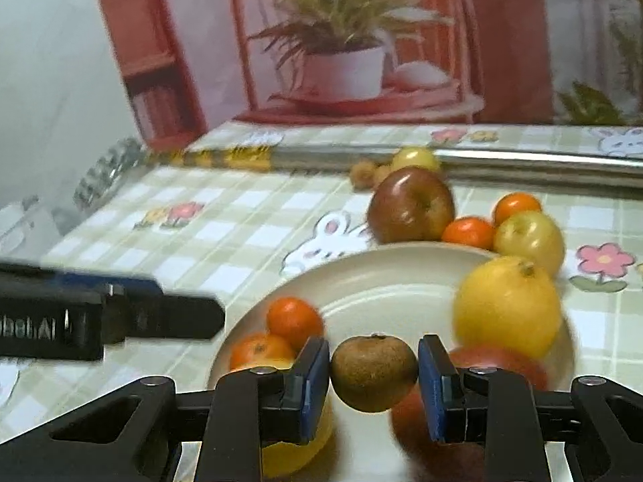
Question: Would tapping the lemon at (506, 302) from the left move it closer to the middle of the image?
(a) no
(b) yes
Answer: (a)

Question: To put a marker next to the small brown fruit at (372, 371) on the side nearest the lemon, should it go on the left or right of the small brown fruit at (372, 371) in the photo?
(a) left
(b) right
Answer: (b)

